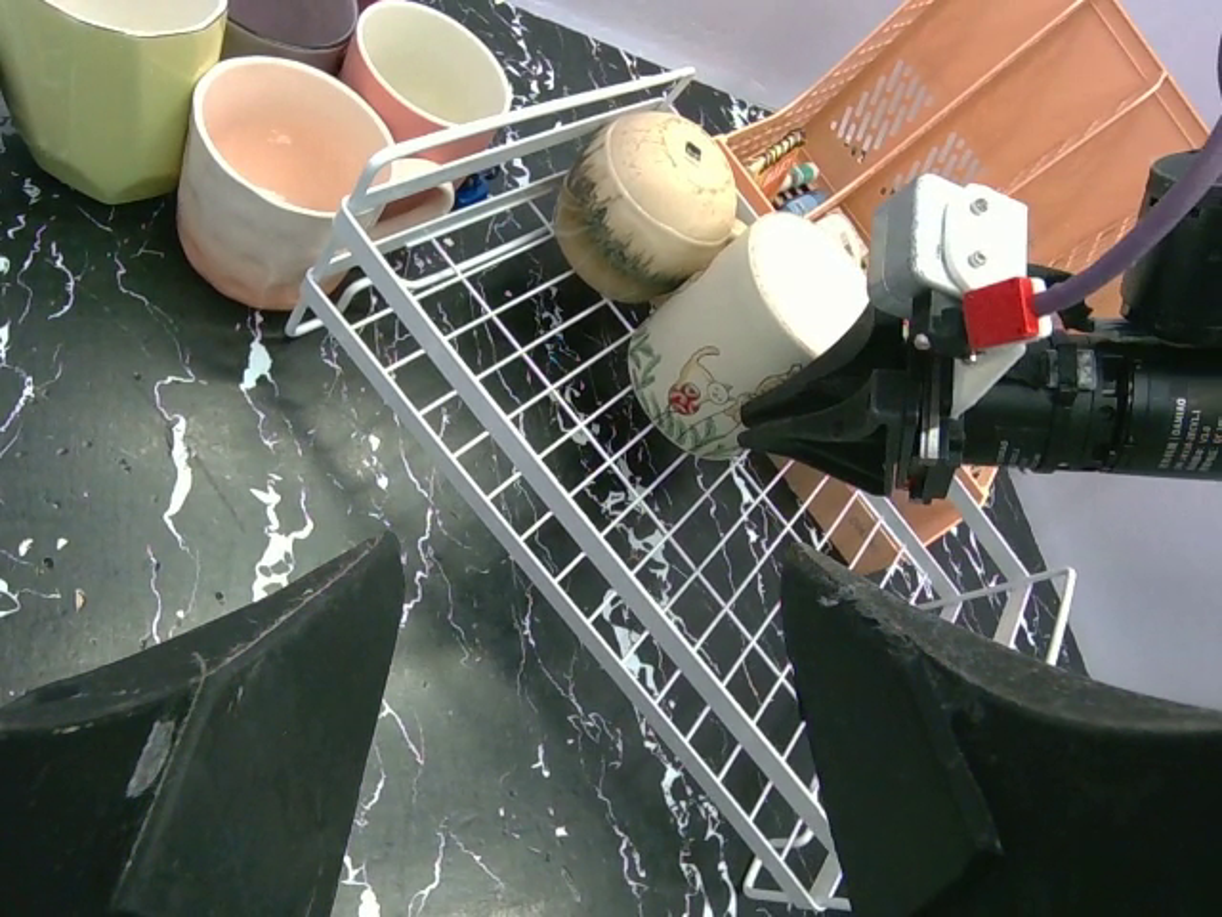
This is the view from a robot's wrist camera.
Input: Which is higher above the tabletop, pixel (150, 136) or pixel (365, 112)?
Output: pixel (365, 112)
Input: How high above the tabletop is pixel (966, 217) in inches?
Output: 10.6
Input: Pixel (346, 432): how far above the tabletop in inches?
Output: 0.0
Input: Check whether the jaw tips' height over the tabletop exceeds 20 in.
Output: nope
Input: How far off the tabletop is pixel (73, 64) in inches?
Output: 3.5
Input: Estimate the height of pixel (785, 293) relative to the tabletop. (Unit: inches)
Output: 6.0
